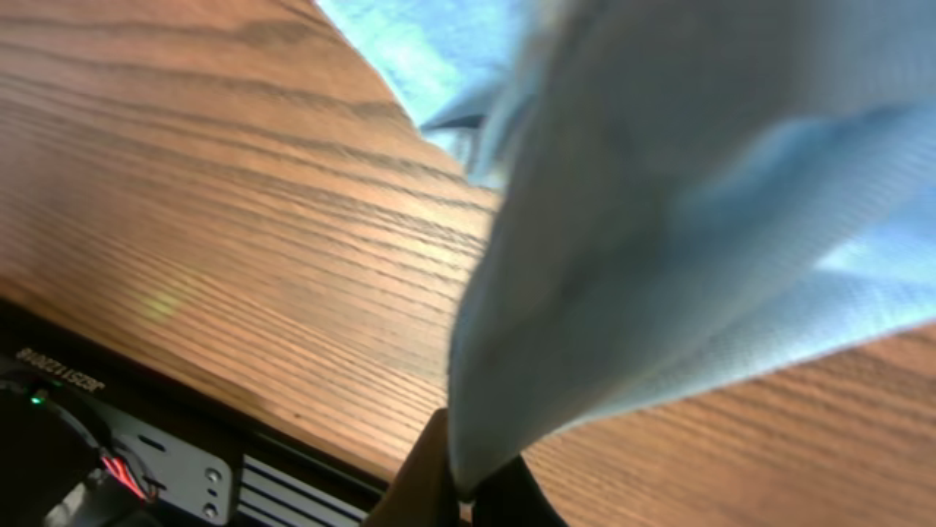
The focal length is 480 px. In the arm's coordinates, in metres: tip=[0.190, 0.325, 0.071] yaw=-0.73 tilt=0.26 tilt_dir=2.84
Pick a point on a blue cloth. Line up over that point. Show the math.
Blue cloth: pixel (707, 133)
Where the gripper would land: (518, 256)
Offset right in the picture: about 0.049 m
Offset up in the picture: about 0.043 m
Picture right, in the arm's axes = (cos(yaw), sin(yaw)) = (cos(-0.73), sin(-0.73)) = (0.745, -0.667)
Picture up, in the arm's axes = (-sin(yaw), cos(yaw)) = (0.667, 0.745)
Move = offset right * picture right + offset up * picture up = 0.049 * (0.745, -0.667) + 0.043 * (0.667, 0.745) = (0.065, -0.001) m
Goal = tip + move = (0.190, 0.325) + (0.065, -0.001) = (0.255, 0.324) m
Distance to move = sqrt(0.065^2 + (-0.001)^2) = 0.065 m
Lined up before the move (within 0.02 m)? 0.065 >= 0.02, so no
